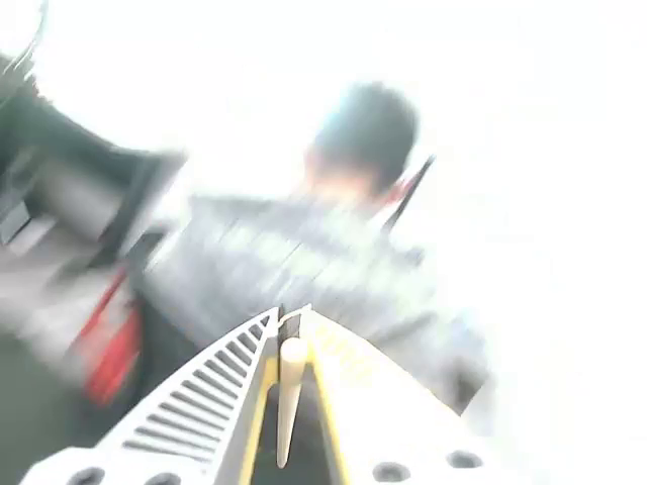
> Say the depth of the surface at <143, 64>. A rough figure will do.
70 inches
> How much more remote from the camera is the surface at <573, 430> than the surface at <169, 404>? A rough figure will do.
41 inches
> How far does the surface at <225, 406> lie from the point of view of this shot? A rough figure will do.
4 inches
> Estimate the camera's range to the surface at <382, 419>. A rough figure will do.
3 inches
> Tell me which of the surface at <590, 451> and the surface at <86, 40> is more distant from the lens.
the surface at <86, 40>
